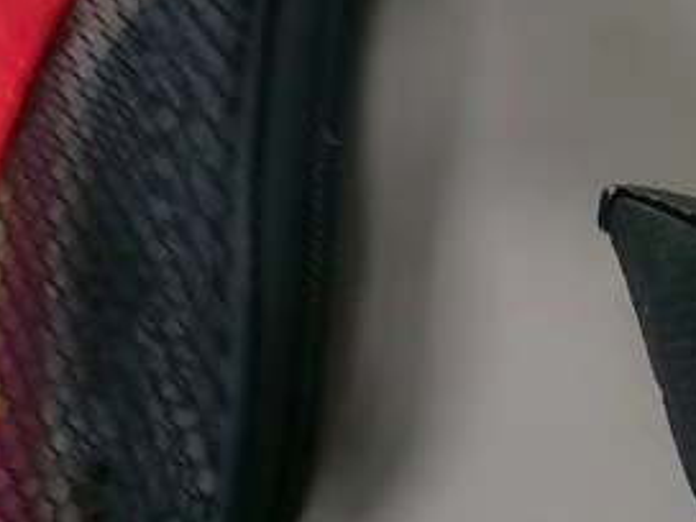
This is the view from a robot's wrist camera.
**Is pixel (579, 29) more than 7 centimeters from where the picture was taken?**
Yes.

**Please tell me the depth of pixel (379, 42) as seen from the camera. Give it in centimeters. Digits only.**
14.6

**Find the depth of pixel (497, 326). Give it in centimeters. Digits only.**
13.0

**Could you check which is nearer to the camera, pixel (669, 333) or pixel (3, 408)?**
pixel (669, 333)

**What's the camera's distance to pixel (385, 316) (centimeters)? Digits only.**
13.8

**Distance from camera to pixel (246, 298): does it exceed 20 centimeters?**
No.

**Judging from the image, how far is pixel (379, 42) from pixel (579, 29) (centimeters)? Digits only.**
2.8

